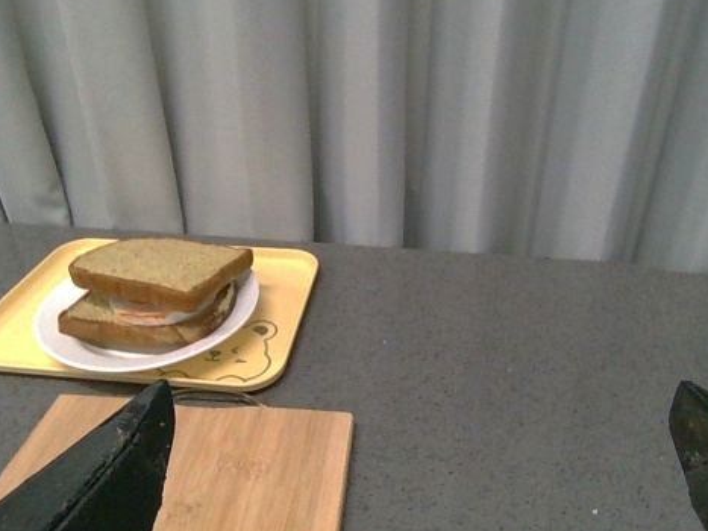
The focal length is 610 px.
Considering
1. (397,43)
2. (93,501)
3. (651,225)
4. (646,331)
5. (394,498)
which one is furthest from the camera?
(651,225)

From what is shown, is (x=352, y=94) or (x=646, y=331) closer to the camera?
(x=646, y=331)

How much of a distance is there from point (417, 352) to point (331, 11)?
0.355m

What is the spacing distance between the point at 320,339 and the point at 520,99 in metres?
0.334

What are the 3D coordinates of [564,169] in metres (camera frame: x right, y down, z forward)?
(0.238, -0.109, 0.677)

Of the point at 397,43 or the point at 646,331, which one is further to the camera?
the point at 397,43

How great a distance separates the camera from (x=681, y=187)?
0.675 metres

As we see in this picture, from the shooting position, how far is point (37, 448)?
443 mm

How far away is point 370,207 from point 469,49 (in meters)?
0.204

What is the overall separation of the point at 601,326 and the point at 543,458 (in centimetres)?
19.3

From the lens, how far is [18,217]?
76.9 cm

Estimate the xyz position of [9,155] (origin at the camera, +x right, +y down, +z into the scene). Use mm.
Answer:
(-407, -130, 713)

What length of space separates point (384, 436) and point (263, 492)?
0.106 metres

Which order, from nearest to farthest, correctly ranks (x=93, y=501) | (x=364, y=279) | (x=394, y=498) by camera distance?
(x=93, y=501) → (x=394, y=498) → (x=364, y=279)

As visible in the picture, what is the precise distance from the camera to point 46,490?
0.073 m

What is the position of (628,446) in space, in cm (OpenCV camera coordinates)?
(20.9, 13.8, 45.6)

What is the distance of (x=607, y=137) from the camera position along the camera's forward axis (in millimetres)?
637

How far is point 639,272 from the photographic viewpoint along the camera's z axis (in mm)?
677

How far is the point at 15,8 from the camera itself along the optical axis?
65.3cm

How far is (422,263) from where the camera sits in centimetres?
69.7

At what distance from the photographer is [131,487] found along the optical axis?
0.085 metres

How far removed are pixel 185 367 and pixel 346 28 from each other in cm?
36.9

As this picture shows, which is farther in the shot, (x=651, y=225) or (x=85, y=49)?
(x=651, y=225)
